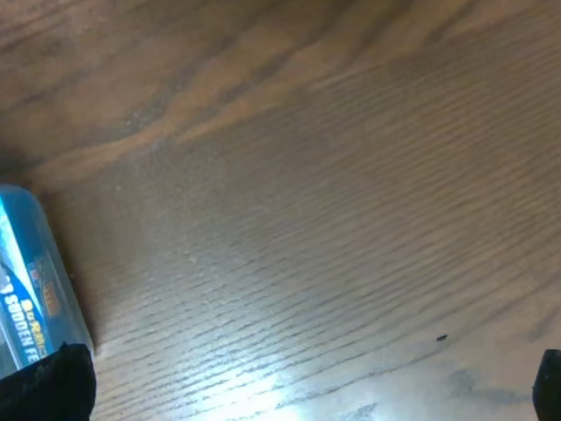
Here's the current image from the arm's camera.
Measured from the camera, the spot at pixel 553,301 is 25 cm away.
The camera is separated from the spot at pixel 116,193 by 25 cm.
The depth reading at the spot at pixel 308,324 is 25 cm.
